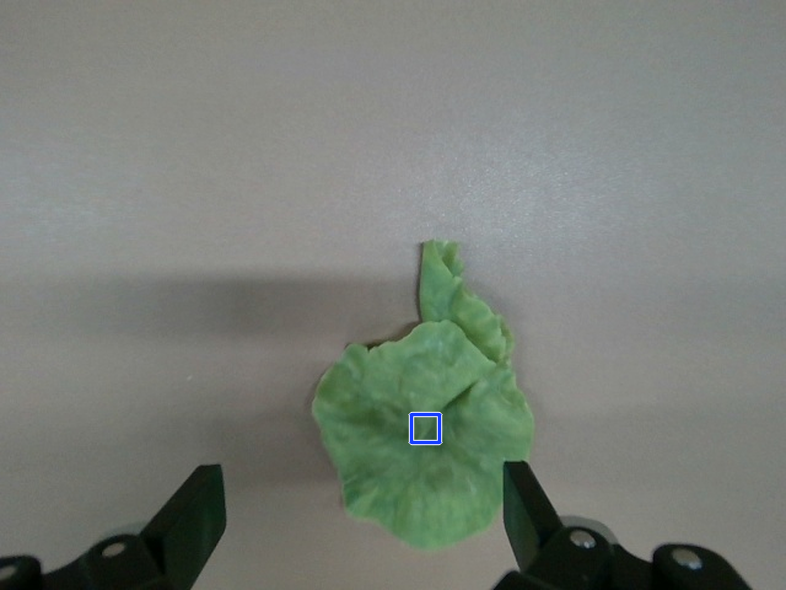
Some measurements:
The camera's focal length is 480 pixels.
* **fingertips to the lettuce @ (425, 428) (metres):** 0.07
